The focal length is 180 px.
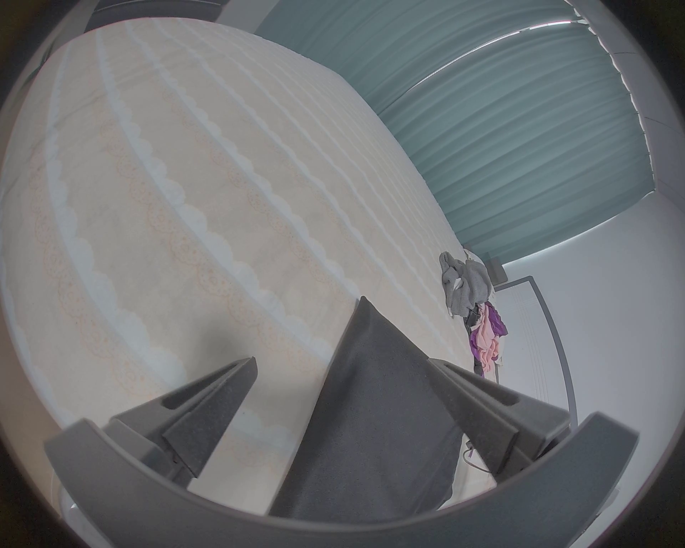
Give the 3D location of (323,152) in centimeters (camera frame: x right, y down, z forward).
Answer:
(-2.8, -19.1, 25.8)

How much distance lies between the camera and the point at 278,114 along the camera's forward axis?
0.21 metres

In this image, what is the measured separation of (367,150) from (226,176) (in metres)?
0.40

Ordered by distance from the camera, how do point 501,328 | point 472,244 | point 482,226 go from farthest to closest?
1. point 472,244
2. point 482,226
3. point 501,328

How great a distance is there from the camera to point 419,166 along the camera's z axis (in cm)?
127.7

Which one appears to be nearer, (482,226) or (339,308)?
(339,308)

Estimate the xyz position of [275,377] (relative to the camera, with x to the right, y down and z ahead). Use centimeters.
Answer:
(-4.6, 7.1, 11.4)

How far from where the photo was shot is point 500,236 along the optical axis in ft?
4.25

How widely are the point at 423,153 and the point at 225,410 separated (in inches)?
65.30

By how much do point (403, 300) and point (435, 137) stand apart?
1466mm

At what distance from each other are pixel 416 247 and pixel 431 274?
7.7cm

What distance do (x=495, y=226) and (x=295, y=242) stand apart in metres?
1.79

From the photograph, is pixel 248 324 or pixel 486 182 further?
pixel 486 182

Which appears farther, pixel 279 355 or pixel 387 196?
pixel 387 196

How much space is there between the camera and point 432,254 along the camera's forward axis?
0.48 metres

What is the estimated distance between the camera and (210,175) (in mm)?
124

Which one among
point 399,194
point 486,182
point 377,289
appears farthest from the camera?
point 486,182

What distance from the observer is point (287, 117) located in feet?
0.74

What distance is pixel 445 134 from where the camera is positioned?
1044mm

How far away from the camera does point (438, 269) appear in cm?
47.6

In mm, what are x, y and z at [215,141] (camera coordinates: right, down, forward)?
(-122, -129, 134)

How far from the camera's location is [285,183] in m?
0.18

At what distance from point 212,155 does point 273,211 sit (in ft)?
0.27
